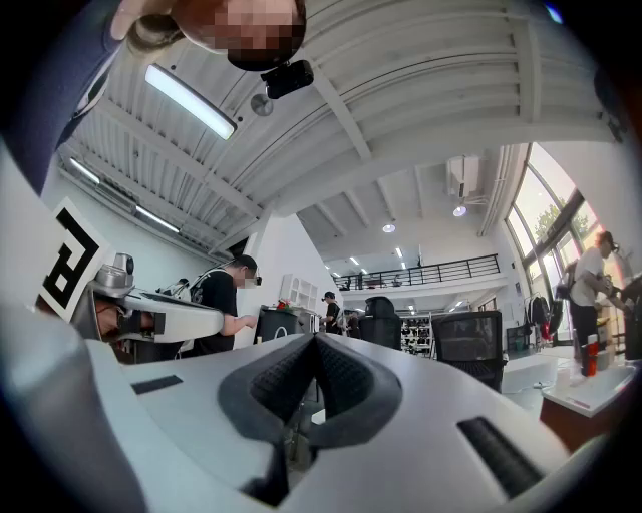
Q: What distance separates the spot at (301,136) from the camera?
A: About 131.2 cm.
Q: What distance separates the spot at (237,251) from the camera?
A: About 347.4 cm.
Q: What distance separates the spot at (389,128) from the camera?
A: About 110.7 cm.
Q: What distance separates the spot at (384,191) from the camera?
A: About 513.6 cm.
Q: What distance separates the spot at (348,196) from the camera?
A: About 560.0 cm.
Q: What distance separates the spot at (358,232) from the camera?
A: About 723.1 cm.
